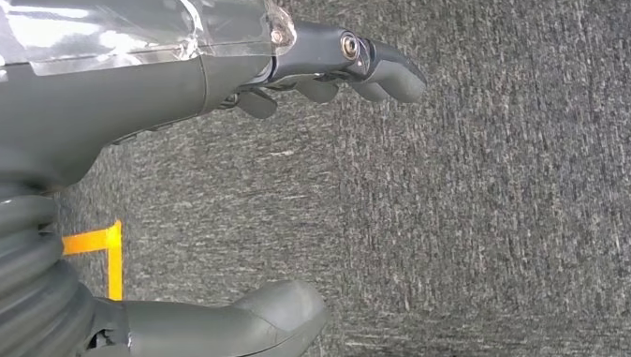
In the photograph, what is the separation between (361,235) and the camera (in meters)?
0.473

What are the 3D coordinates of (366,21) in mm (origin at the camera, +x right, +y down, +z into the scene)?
(66, -204, 522)

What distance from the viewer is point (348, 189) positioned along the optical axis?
492 millimetres

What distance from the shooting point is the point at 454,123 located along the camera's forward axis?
44.5cm

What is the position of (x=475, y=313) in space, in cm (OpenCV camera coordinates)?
(16.1, 13.6, 39.9)

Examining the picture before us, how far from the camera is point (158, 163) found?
659mm

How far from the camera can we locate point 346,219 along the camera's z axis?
1.592 ft

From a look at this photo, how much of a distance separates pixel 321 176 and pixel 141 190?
1.079 feet

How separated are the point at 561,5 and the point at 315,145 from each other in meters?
0.314

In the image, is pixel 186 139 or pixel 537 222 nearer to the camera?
pixel 537 222

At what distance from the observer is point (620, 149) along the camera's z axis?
36.5 centimetres

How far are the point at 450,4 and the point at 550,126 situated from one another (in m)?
0.186

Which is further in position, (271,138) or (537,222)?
(271,138)

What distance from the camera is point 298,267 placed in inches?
19.89

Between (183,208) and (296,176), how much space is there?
20.0 cm

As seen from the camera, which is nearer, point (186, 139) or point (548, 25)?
point (548, 25)

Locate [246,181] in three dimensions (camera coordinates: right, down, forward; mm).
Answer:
(-96, 4, 568)

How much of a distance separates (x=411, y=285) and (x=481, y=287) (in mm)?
72

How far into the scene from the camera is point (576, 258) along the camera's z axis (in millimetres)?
367

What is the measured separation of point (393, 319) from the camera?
0.437m

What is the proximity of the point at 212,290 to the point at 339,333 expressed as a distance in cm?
19.7
